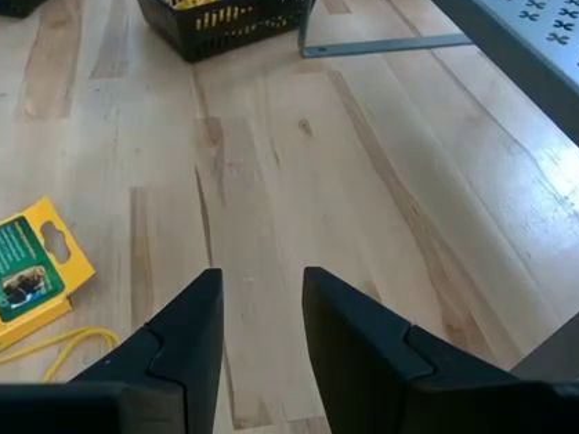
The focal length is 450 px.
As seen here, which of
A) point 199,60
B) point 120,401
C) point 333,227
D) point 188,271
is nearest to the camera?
point 120,401

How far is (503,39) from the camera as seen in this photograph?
0.546ft

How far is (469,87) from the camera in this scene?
384mm

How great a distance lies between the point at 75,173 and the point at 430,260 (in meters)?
0.227

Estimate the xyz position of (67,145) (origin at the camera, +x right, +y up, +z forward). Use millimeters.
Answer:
(-156, 50, 298)

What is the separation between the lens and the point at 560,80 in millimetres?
148

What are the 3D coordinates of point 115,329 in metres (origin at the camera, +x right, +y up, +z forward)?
(-0.088, -0.057, 0.217)

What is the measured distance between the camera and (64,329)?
213 millimetres

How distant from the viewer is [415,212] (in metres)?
0.290

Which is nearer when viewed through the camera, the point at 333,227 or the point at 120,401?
the point at 120,401

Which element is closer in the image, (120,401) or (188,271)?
(120,401)

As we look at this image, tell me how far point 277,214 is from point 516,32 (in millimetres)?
154

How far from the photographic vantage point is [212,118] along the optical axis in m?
0.331

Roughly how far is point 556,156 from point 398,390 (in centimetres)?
32.6

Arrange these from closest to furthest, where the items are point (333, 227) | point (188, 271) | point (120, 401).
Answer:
point (120, 401)
point (188, 271)
point (333, 227)

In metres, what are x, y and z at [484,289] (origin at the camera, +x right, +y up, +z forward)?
(0.104, -0.039, 0.257)

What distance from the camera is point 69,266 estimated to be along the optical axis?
0.730ft

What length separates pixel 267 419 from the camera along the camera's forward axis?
199 millimetres

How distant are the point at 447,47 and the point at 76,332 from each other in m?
0.385

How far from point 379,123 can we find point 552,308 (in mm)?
164

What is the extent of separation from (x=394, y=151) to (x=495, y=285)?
0.112 meters

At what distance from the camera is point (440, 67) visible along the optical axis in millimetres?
401

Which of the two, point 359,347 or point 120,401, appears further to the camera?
point 359,347
